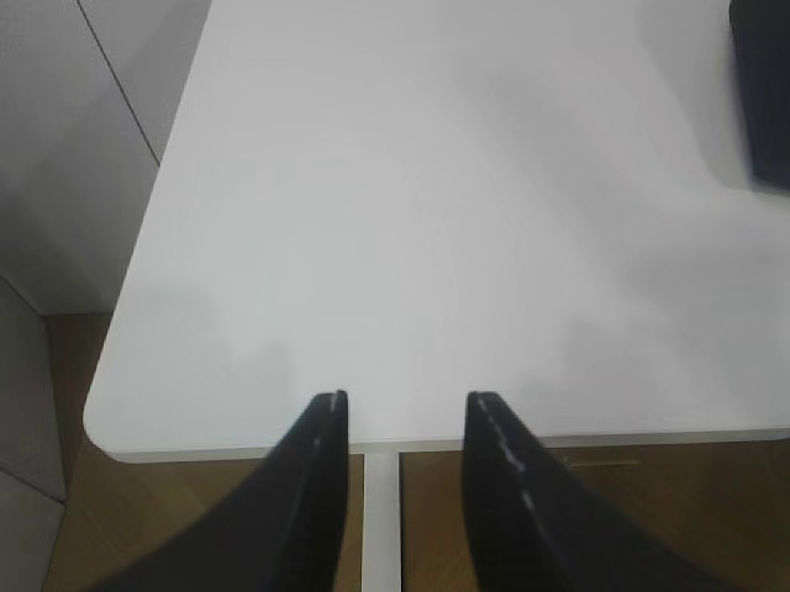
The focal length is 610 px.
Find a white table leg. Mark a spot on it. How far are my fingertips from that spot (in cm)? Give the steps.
Where the fingertips would meet: at (408, 455), depth ≈ 12.0 cm
White table leg: at (380, 518), depth ≈ 106.7 cm
Ahead = object depth - fingertip depth = 106.7 - 12.0 = 94.7 cm
Right of the fingertips ≈ -2.8 cm
Down from the fingertips ≈ 38.9 cm
Distance = √(ahead² + right² + down²) = √(94.7² + (-2.8)² + 38.9²) = 102.4 cm
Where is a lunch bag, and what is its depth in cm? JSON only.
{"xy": [765, 85], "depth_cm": 47.3}
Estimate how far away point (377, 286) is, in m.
0.399
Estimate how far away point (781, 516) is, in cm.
102.1
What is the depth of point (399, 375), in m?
0.357
